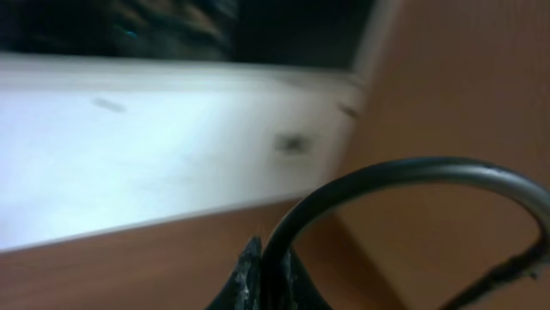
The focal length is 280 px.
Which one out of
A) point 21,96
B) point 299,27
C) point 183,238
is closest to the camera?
point 21,96

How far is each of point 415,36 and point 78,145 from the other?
0.70 meters

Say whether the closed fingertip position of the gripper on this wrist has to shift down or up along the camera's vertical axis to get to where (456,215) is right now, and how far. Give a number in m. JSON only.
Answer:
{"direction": "down", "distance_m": 0.087}

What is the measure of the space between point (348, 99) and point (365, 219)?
328 millimetres

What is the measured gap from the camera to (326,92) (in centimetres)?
71.4

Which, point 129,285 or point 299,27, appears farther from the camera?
point 299,27

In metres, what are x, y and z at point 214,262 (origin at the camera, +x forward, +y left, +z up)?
(0.653, 0.137, -0.254)

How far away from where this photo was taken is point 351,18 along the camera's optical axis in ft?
2.24

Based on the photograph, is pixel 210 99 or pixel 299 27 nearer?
pixel 210 99

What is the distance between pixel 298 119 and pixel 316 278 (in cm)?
39.7

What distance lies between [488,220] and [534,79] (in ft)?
0.80

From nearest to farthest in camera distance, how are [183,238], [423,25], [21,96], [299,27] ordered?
[21,96]
[423,25]
[299,27]
[183,238]

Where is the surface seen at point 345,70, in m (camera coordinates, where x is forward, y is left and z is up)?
(0.771, -0.202, 0.231)

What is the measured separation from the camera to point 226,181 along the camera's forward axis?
0.74m

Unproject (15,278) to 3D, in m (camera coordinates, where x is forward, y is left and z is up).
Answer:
(0.533, 0.495, -0.240)

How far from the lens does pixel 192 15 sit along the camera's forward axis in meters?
0.52

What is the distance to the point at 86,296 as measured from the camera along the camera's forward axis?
1.751 ft

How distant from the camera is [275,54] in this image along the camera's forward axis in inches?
25.48

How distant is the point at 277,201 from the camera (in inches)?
34.02

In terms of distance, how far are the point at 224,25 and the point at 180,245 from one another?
0.51 meters

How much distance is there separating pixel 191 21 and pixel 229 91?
0.15 m

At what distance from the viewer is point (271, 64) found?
25.91 inches

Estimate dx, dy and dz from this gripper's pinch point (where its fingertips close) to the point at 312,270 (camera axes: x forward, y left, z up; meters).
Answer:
(0.597, -0.099, -0.256)

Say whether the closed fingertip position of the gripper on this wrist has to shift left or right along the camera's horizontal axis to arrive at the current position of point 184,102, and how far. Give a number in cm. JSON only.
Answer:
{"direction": "left", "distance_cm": 17.6}

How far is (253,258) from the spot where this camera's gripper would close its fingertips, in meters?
0.02

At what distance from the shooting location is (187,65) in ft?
1.80
